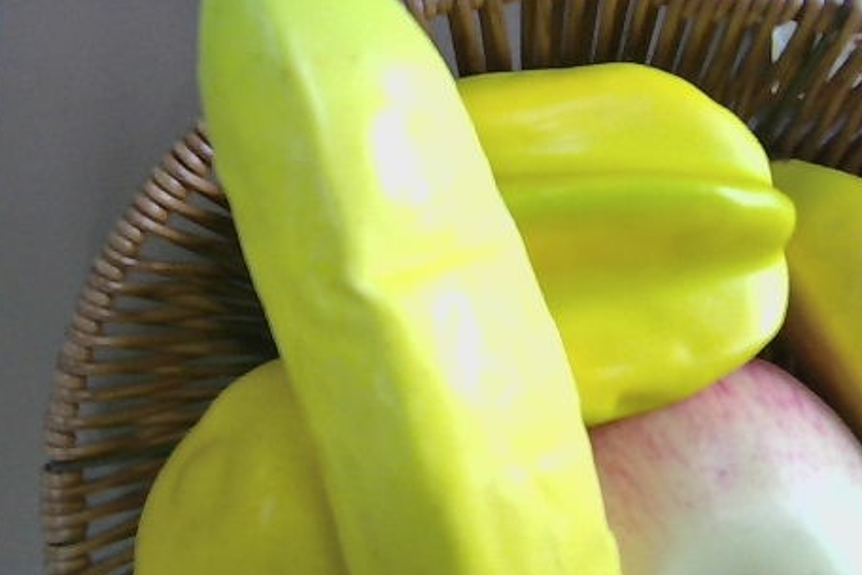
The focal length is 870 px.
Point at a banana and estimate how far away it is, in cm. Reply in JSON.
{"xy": [390, 267], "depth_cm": 11.4}
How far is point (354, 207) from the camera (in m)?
0.114
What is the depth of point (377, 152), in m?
0.116
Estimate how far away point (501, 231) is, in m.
0.126
